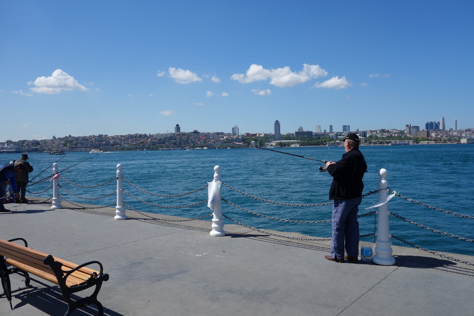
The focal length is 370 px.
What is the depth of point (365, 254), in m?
5.58
